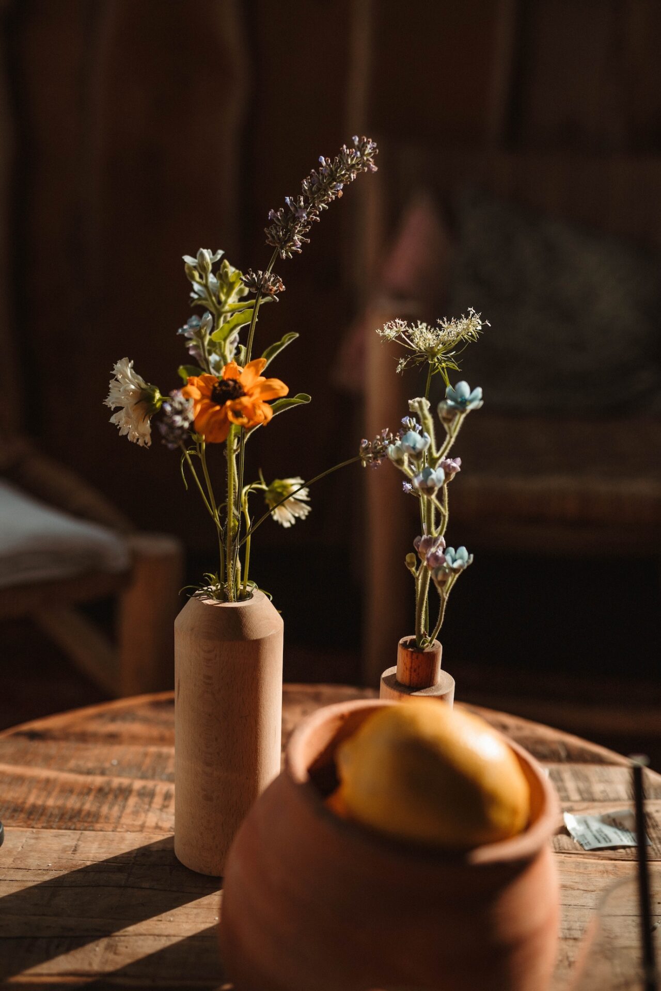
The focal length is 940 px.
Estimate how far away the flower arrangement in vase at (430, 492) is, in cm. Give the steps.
Opposite edges: (431, 325), (401, 696)
Real size ~ 24.1 cm
Size in the image = sqrt((431 - 401)**2 + (696 - 325)**2) = 372 px
Distance from the camera = focal length * real size / size in the image = 940 * 24.1 / 372 = 60.9 cm
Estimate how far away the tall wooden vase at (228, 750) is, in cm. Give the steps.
Opposite edges: (219, 601), (219, 876)
Real size ~ 18.5 cm
Size in the image = 876 - 601 = 275 px
Distance from the camera = focal length * real size / size in the image = 940 * 18.5 / 275 = 63.2 cm
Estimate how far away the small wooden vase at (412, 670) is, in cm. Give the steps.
Opposite edges: (379, 682), (454, 682)
Real size ~ 5.1 cm
Size in the image = 454 - 379 = 75 px
Distance from the camera = focal length * real size / size in the image = 940 * 5.1 / 75 = 63.9 cm
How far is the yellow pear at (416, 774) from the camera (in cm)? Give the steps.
Opposite edges: (328, 799), (530, 798)
Real size ~ 10.4 cm
Size in the image = sqrt((530 - 328)**2 + (799 - 798)**2) = 202 px
Distance from the camera = focal length * real size / size in the image = 940 * 10.4 / 202 = 48.4 cm
